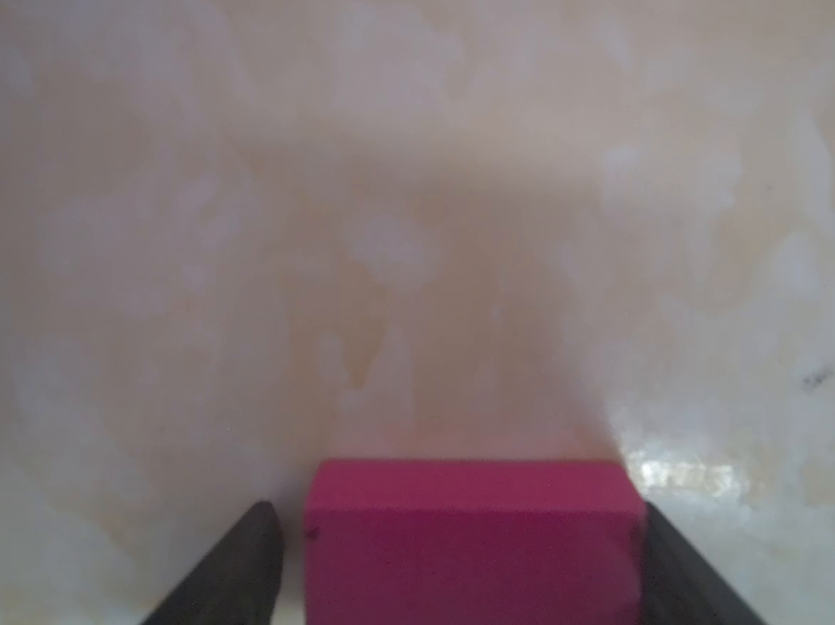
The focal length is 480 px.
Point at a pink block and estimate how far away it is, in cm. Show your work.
Location: (460, 558)
Opposite edges: (304, 558), (640, 561)
Size in the image = √((640 - 304)² + (561 - 558)²) = 336 px
Real size ≈ 5.9 cm
Depth = focal length · real size / size in the image = 480 · 5.9 / 336 = 8.4 cm
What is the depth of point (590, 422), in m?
0.096
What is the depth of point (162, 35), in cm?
8.6
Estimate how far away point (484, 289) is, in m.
0.092
